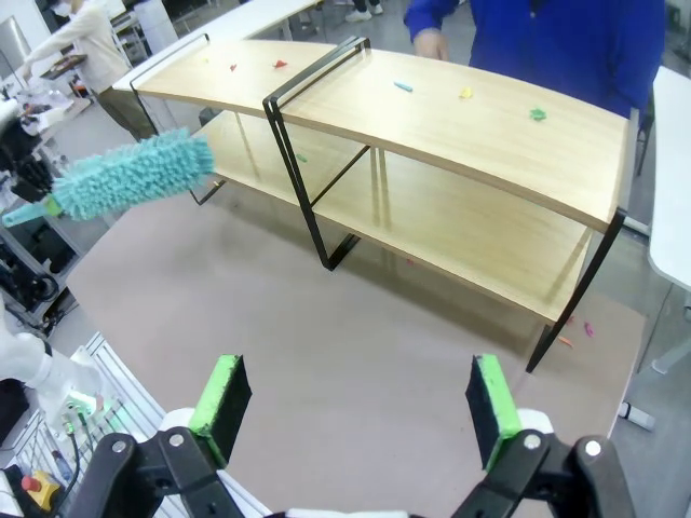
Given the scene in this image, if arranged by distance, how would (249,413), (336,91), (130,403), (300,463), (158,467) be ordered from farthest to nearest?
(130,403)
(249,413)
(300,463)
(336,91)
(158,467)

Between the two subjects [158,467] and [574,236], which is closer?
[158,467]

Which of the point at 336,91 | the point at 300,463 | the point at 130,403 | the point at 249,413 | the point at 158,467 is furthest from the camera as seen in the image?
the point at 130,403

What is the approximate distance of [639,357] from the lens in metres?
1.25

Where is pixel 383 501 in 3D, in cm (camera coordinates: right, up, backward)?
(5.3, -33.3, -48.2)

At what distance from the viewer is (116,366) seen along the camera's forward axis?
821mm

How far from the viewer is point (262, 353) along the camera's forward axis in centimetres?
65.2

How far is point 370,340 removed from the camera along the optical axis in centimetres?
63.4

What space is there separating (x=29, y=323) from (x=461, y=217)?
231.2cm

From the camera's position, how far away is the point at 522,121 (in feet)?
1.26

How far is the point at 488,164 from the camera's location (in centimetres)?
35.1

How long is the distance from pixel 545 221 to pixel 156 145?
63.1cm

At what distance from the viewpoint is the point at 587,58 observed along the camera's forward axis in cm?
54.2

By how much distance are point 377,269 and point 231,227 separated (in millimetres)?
351

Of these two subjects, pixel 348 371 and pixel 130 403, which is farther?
pixel 130 403

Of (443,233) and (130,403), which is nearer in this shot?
(443,233)

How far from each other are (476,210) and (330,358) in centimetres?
32.9

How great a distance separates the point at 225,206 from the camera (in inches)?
34.91

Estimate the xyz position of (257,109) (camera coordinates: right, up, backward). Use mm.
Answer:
(-117, 207, -478)

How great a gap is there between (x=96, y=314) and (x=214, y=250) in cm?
32.6

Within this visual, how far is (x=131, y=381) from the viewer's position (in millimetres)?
792

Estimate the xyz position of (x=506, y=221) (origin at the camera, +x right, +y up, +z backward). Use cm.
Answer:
(23.2, 6.5, -52.9)

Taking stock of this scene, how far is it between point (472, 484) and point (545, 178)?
0.42 metres
